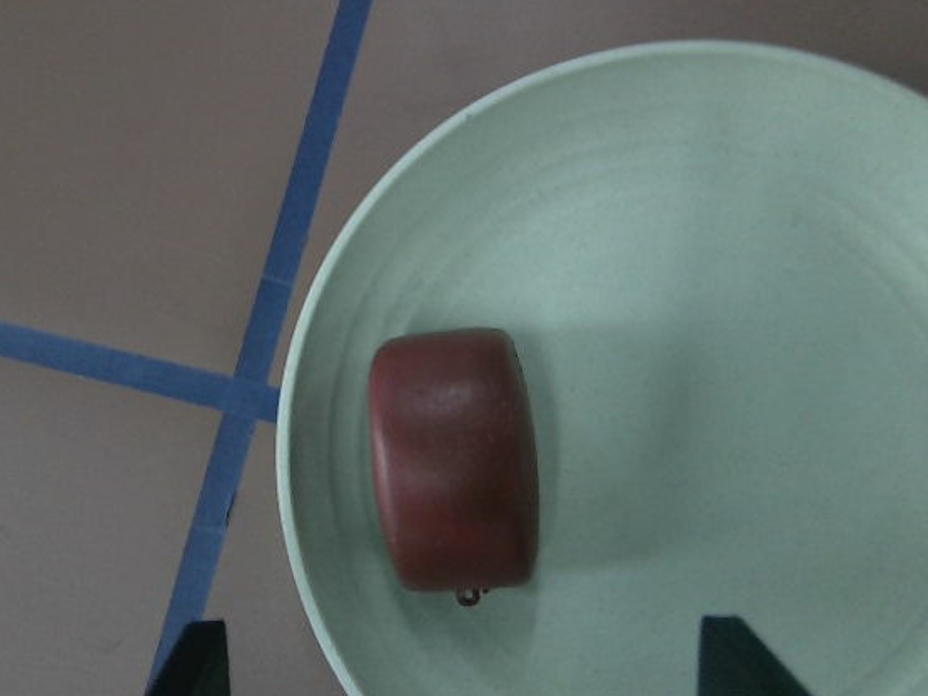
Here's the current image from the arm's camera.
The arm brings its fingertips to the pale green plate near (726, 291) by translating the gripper 7.4 cm to the right, 7.1 cm up and 5.0 cm forward.
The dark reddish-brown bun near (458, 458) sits 3.7 cm from the gripper's fingertips.
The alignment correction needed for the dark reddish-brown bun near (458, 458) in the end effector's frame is 0.1 cm to the right and 3.5 cm up.
